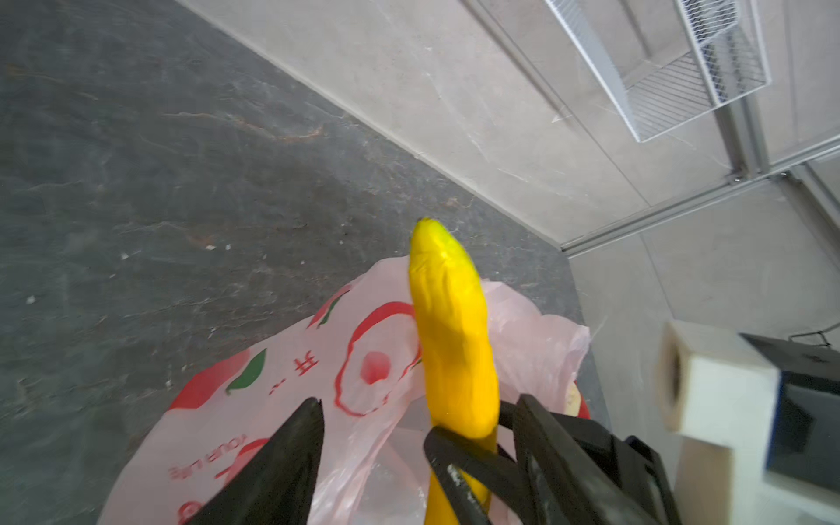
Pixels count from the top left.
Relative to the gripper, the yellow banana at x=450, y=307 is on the right.
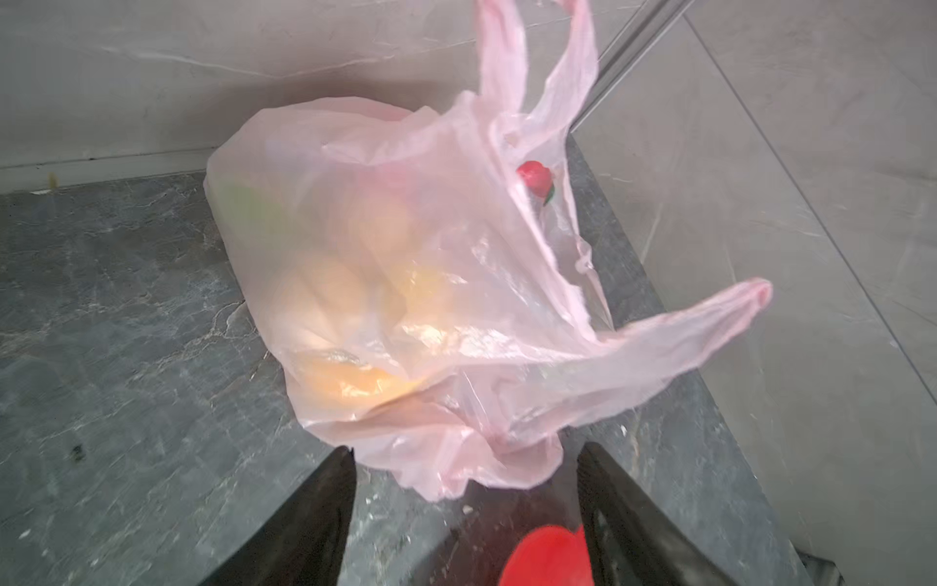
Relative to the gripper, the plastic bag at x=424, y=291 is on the left.
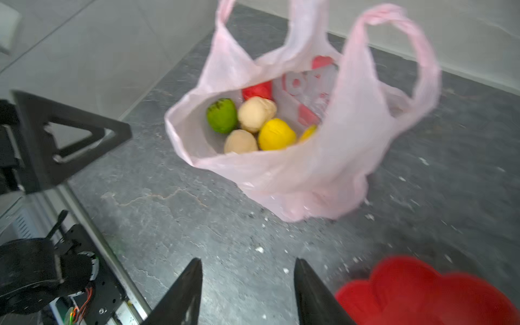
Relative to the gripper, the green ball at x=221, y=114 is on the left.
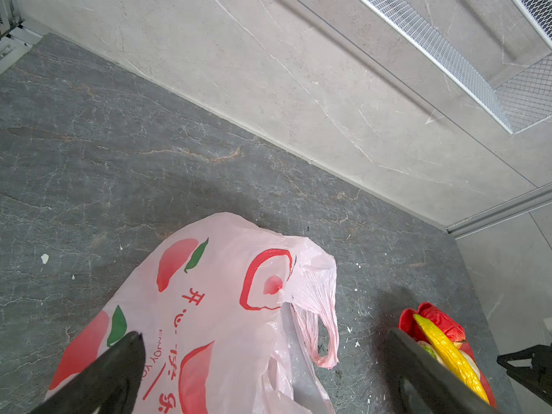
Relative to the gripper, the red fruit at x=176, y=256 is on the left.
